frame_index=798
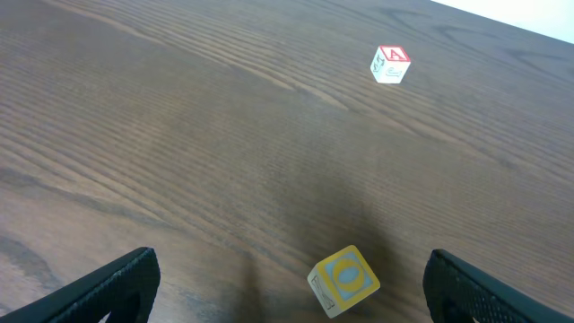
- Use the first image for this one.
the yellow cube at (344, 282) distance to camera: 17 cm
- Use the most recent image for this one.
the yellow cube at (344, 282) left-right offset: right by 3 cm
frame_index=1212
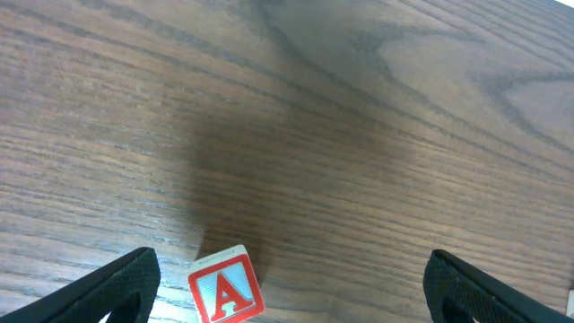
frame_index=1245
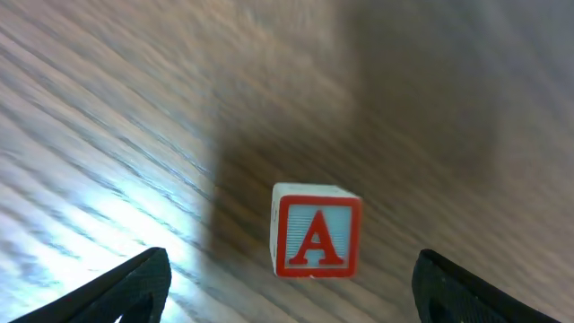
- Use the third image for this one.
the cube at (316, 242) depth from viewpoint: 10 cm
